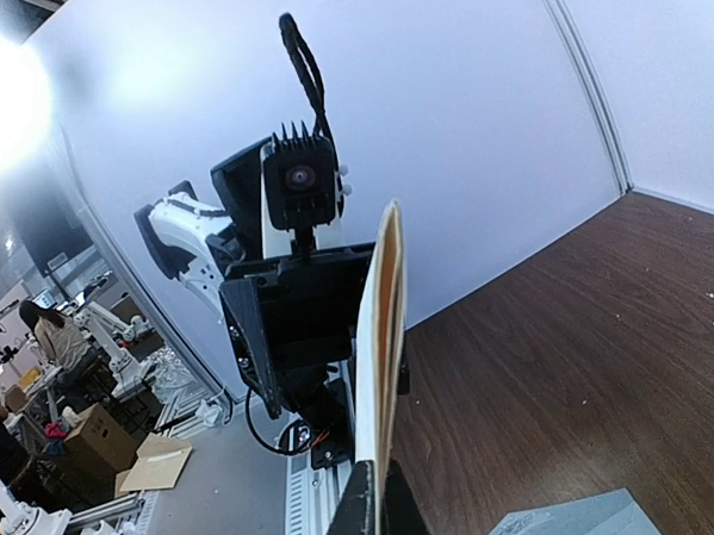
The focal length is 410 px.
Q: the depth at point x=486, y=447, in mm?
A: 435 mm.
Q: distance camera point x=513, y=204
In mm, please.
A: 761 mm.
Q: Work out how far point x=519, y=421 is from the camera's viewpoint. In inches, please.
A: 17.4 in.
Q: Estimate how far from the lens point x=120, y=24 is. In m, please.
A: 0.571 m.
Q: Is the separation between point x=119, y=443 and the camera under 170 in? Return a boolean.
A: True
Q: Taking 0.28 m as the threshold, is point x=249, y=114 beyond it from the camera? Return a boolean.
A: True
